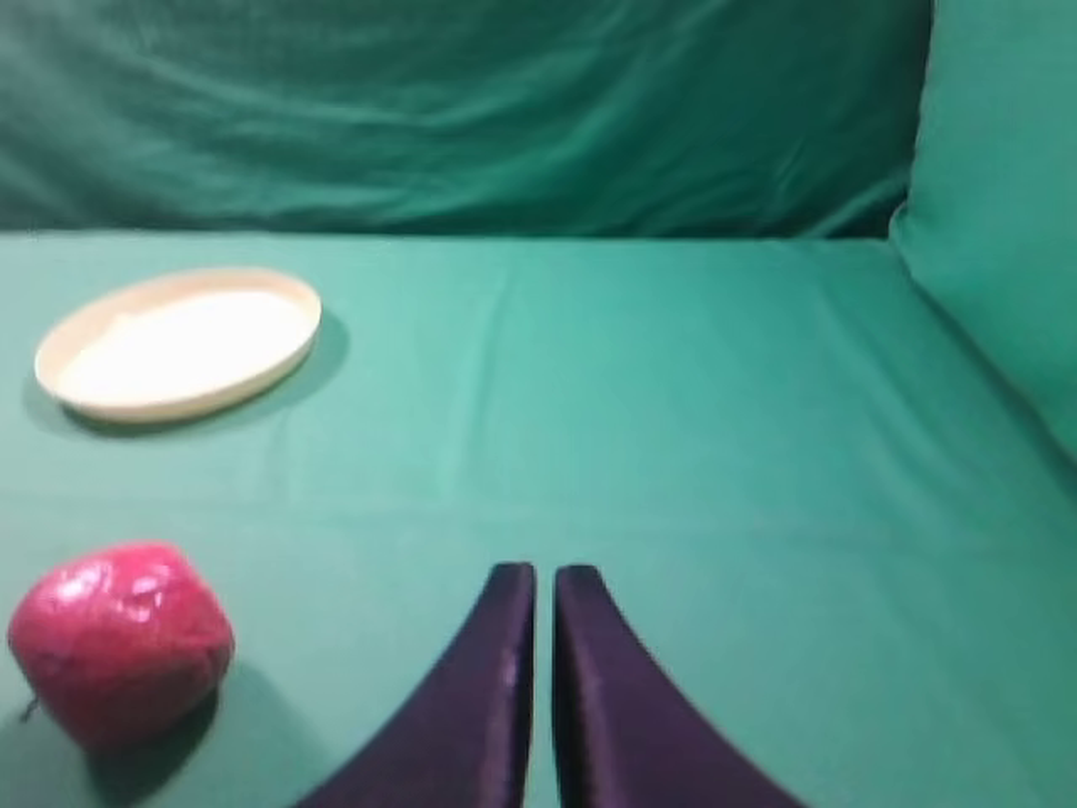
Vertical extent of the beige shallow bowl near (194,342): 21 millimeters
